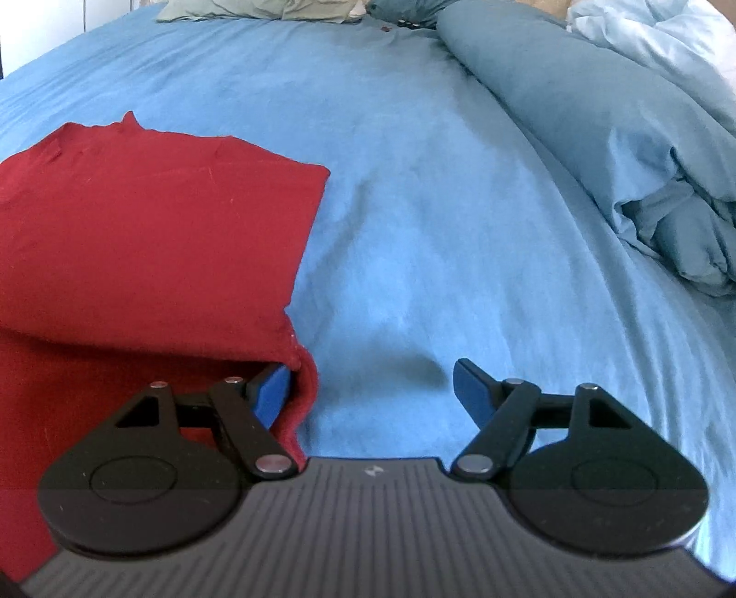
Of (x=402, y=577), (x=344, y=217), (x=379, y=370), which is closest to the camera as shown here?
(x=402, y=577)

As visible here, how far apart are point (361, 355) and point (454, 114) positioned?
0.378m

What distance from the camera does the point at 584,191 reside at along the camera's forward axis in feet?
0.946

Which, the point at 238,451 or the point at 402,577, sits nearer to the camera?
the point at 402,577

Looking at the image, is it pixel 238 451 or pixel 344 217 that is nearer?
pixel 238 451

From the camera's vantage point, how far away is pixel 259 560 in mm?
37

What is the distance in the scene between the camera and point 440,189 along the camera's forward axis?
276mm

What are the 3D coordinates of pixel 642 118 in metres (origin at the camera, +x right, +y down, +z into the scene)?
(0.258, -0.168, 0.218)

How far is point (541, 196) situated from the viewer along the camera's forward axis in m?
0.304

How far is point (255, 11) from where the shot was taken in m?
0.659

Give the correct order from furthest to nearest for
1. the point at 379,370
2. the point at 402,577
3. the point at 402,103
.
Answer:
1. the point at 402,103
2. the point at 379,370
3. the point at 402,577

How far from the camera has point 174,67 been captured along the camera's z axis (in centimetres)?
40.8

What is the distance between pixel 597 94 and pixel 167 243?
0.414 m

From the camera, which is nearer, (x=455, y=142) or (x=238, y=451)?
(x=238, y=451)

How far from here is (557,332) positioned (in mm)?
201

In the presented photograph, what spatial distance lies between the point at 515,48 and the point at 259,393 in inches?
22.90

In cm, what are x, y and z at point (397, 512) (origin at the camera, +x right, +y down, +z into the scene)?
(0.4, 3.7, 4.8)

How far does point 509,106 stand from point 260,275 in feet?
1.415

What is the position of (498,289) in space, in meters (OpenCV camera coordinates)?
(0.082, -0.003, 0.213)

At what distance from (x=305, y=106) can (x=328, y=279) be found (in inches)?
10.71

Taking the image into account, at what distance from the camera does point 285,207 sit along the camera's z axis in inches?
7.72

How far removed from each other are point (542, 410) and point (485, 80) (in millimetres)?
556

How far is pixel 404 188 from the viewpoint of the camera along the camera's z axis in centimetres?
26.6
